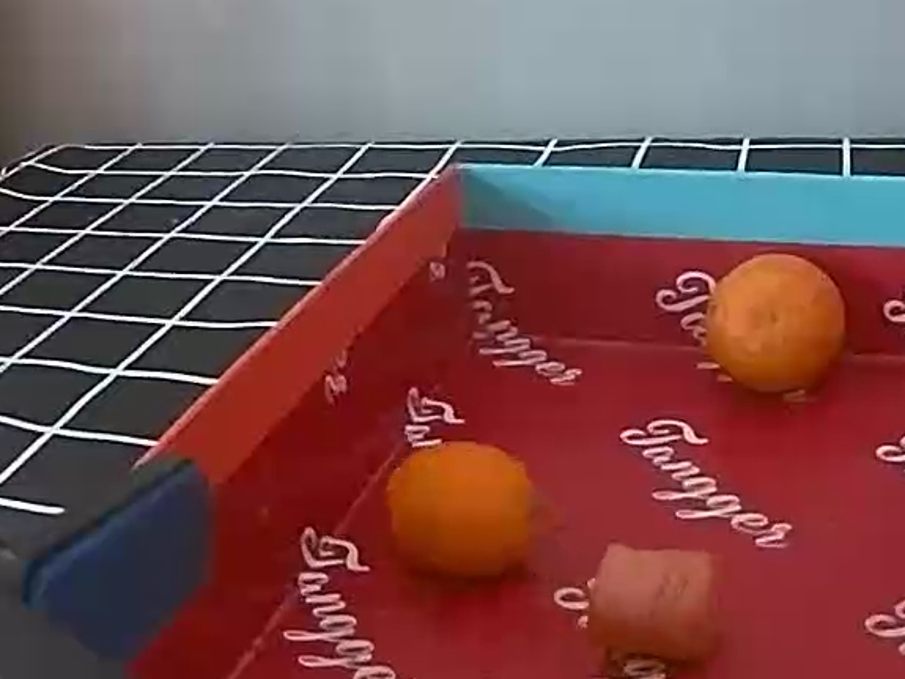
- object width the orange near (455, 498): 0.032 meters
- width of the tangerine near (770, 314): 0.038 meters
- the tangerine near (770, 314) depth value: 0.317 meters
